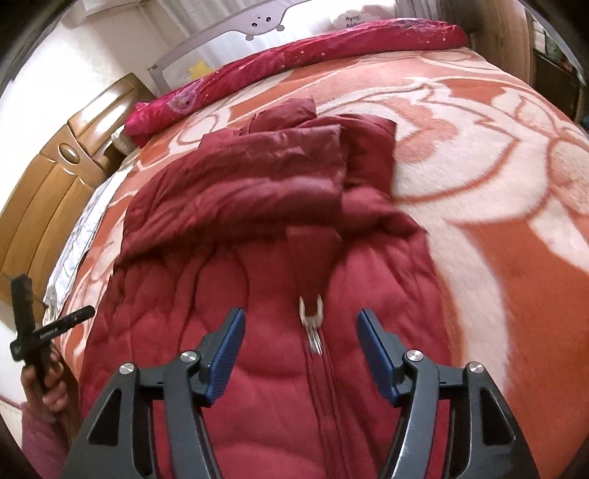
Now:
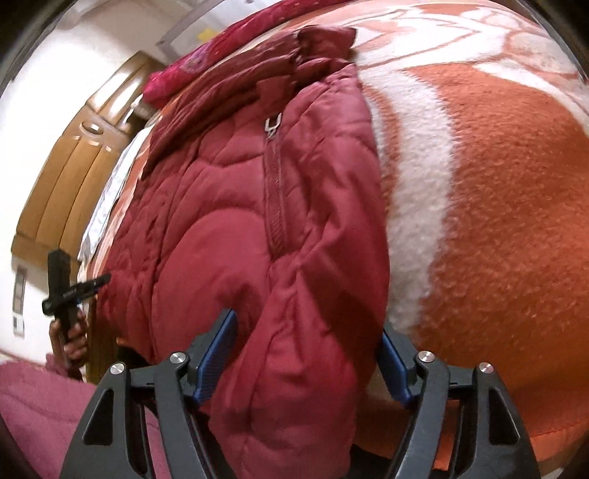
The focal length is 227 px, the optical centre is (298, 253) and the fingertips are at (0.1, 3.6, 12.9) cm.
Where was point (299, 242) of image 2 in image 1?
out of view
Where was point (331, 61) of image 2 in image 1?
[393, 211]
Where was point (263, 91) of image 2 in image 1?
[296, 248]
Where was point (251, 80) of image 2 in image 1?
[276, 214]
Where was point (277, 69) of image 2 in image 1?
[319, 210]
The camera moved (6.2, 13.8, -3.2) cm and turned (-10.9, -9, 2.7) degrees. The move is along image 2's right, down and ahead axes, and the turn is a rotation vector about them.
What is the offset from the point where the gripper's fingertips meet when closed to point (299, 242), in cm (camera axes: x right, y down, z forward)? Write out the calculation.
In image 1: out of view, so can't triangulate
Depth by eye ≈ 11.2 cm
Right of the camera = (x − centre x) × depth ÷ focal length = (299 − 298) × 11.2 ÷ 227 = 0.0 cm
Down from the camera = (y − centre y) × depth ÷ focal length = (242 − 253) × 11.2 ÷ 227 = -0.5 cm
Offset = (right, down, depth) − fingertips = (0.0, -0.5, 11.2) − (0.1, 3.6, 12.9) = (-0.1, -4.1, -1.7) cm
Between the fingers? no
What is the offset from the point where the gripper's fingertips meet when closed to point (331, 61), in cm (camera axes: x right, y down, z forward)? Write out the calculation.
In image 1: (393, 211)
Lens distortion: large, but it has little effect on this depth
Without the rotation = (393, 211) rotated by (10.9, 9, -2.7) degrees = (442, 152)
Parallax in x = 442 − 331 = 111 px
Pixels from centre = 442 − 298 = 144 px
Depth = (focal length × move right − pixels from centre × move ahead) ÷ parallax = (227 × 6.2 − 144 × (-3.2)) ÷ 111 = (1407.4 − (-460.8)) ÷ 111 = 1868.2 ÷ 111 = 16.8 cm
Right of the camera ≈ 3.3 cm
Down from the camera ≈ -19.6 cm
Offset = (right, down, depth) − fingertips = (3.3, -19.6, 16.8) − (0.1, 3.6, 12.9) = (3.2, -23.2, 3.9) cm
Between the fingers? no
